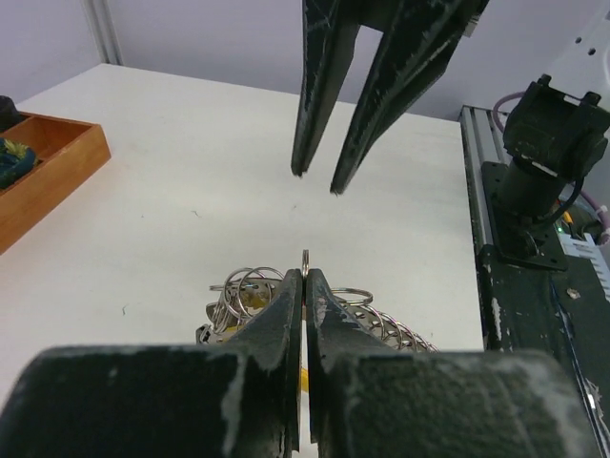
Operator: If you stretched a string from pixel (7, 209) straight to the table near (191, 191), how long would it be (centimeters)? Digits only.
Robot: 17.7
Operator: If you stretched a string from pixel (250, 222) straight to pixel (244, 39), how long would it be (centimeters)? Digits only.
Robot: 45.6
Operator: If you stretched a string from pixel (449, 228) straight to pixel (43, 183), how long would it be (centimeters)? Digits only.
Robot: 44.5
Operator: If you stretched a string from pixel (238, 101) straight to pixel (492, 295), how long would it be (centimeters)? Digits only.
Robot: 50.3
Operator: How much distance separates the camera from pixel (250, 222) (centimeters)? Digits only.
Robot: 41.2
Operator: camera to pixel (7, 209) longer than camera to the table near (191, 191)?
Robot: no
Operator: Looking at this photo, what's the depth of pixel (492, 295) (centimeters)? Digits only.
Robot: 35.6
